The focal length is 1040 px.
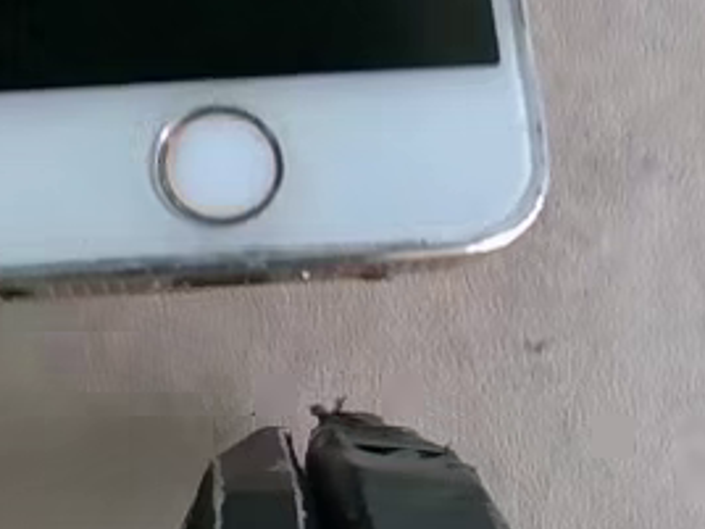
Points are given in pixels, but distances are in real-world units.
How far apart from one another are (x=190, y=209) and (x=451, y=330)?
36mm

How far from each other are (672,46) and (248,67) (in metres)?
0.054

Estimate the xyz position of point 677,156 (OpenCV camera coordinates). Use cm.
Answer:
(3.5, -1.1, 12.1)

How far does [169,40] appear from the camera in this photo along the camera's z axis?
0.298ft

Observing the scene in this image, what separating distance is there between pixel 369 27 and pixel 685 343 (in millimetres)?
50

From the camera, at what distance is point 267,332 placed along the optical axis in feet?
0.351

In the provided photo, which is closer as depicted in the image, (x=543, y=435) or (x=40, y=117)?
(x=40, y=117)

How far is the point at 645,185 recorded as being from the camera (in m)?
0.120

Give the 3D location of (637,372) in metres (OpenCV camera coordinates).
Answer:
(0.030, 0.012, 0.116)

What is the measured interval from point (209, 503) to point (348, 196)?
1.17 inches

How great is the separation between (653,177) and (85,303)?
2.49 inches

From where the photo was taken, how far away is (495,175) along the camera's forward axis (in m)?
0.094

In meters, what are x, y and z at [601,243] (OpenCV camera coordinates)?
(0.026, -0.002, 0.118)

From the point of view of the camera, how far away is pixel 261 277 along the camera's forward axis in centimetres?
9.0

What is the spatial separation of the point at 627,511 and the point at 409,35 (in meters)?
0.055

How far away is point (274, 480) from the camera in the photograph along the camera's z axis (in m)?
0.080

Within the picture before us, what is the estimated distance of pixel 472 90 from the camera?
9.6cm

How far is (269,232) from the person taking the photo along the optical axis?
8.9cm

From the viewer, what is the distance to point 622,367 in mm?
115
